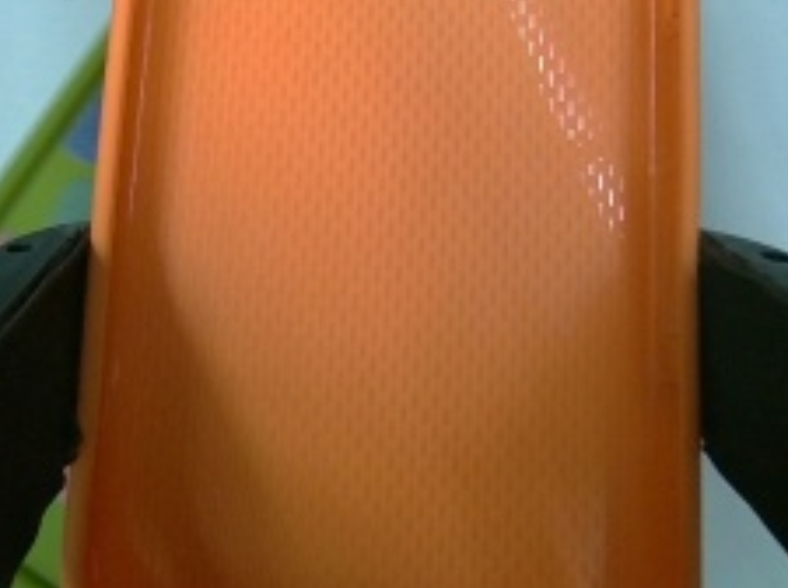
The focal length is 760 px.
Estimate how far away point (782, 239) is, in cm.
17.2
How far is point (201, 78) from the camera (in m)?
0.092
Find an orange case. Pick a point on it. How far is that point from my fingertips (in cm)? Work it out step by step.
Where the fingertips would meet: at (368, 268), depth: about 11.2 cm
Orange case: at (386, 379), depth: about 8.6 cm
Forward = object depth - fingertip depth = 8.6 - 11.2 = -2.6 cm
Right of the fingertips: about 0.0 cm
Down from the fingertips: about 1.1 cm
Distance = sqrt(forward^2 + right^2 + down^2) = sqrt((-2.6)^2 + 0.0^2 + 1.1^2) = 2.8 cm
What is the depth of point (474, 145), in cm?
9.0
